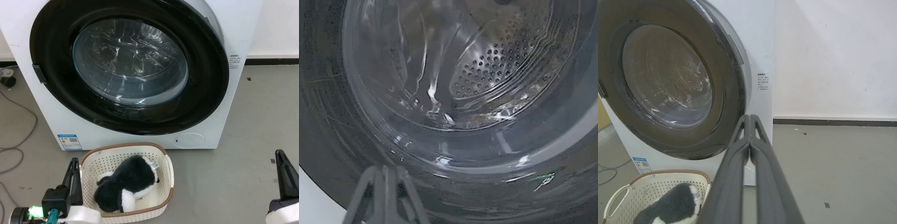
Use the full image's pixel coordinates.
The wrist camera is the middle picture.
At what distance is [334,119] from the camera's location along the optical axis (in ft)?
1.365

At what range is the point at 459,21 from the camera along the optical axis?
0.450 meters

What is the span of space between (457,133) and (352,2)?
0.221 meters

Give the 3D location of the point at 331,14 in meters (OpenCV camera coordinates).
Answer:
(-0.124, -0.104, 0.380)

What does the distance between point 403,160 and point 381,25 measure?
168 mm

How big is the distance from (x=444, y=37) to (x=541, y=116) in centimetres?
16.6

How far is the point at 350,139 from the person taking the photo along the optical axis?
426 mm

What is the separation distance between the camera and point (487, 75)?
483 mm

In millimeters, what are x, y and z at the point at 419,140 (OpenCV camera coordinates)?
(-40, 40, 497)

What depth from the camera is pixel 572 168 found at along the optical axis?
428 millimetres

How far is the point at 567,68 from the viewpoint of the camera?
1.596ft

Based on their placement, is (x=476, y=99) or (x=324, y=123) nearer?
(x=324, y=123)

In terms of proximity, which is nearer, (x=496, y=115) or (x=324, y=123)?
(x=324, y=123)

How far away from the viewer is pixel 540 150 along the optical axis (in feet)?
1.580

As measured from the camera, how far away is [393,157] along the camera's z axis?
0.454 metres

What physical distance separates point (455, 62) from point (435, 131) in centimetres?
9.8

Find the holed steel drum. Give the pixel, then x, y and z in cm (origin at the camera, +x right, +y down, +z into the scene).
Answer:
(498, 61), at (6.1, -6.2, 47.8)
